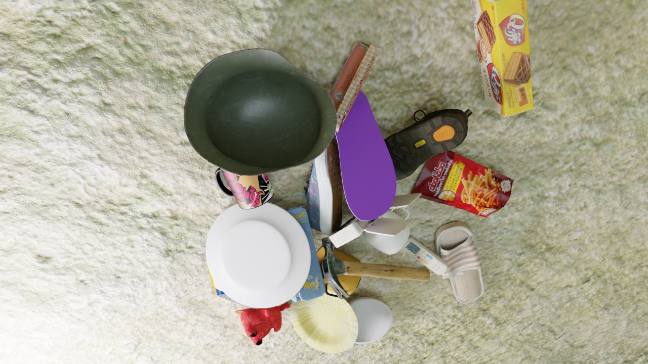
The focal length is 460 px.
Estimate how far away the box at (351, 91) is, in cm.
90.1
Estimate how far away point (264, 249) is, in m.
1.006
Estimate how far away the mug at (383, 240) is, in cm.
107.5
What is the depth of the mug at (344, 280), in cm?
109.7
